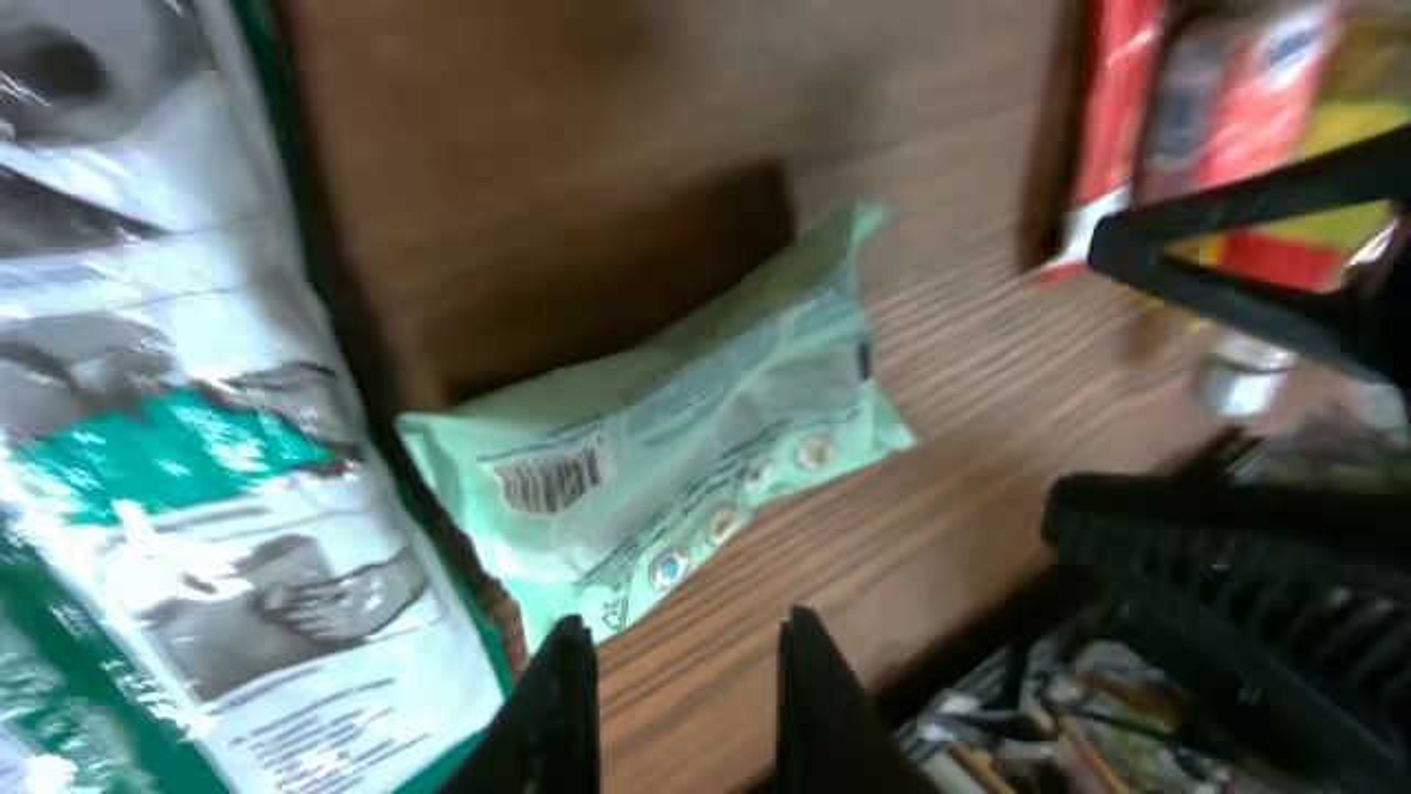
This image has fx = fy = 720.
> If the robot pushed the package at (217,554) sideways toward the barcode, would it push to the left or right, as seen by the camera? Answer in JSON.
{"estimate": "right"}
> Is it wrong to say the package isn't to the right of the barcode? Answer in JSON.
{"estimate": "no"}
